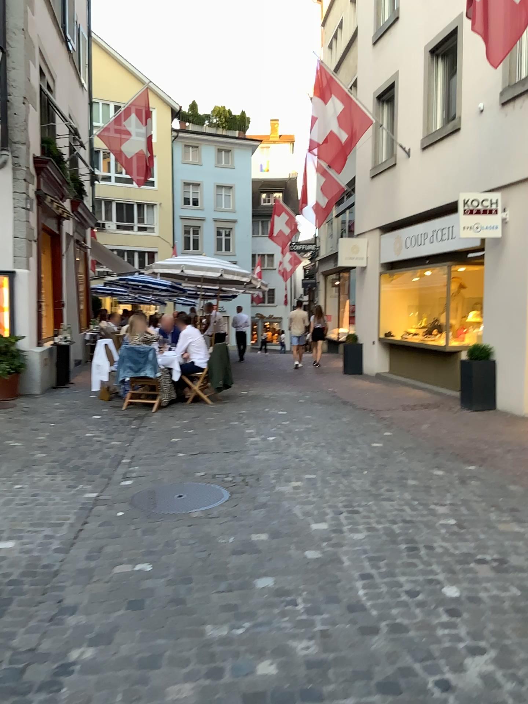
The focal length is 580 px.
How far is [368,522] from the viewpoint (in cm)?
376

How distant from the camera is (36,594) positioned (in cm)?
282

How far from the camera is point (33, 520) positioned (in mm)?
3752

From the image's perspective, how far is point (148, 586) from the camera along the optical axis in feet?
9.51

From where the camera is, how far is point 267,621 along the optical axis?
2.56 meters

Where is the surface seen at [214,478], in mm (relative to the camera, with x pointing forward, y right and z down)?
(4660, -387, 1074)

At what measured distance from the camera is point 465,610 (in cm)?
266

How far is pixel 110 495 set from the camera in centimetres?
425

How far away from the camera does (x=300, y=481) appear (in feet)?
15.1

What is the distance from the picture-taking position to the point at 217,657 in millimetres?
2309

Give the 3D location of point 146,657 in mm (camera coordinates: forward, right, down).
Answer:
(2312, -465, 1242)

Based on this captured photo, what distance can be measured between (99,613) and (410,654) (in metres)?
1.37

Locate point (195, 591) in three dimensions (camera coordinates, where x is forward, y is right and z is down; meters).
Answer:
(2.84, -0.33, 1.20)

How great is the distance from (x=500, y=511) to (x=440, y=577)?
1.29 meters

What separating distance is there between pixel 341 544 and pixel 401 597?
647 mm
